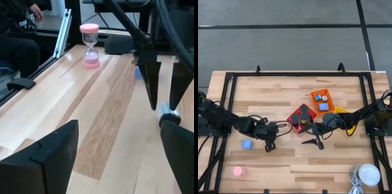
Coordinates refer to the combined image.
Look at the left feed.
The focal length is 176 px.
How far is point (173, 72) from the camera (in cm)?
26.4
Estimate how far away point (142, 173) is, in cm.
22.5
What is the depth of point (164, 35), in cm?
21.2
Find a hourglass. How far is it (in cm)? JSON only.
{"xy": [90, 46], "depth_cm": 43.0}
